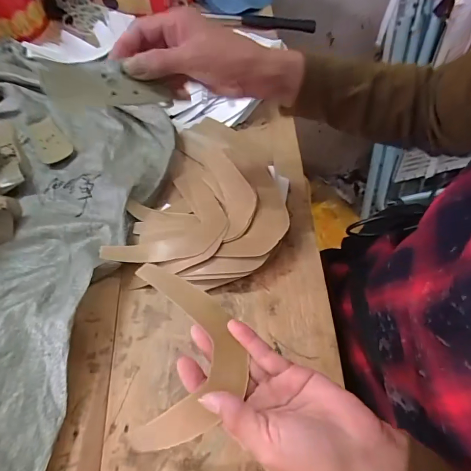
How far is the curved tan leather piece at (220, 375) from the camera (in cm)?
28.7
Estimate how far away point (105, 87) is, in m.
0.285
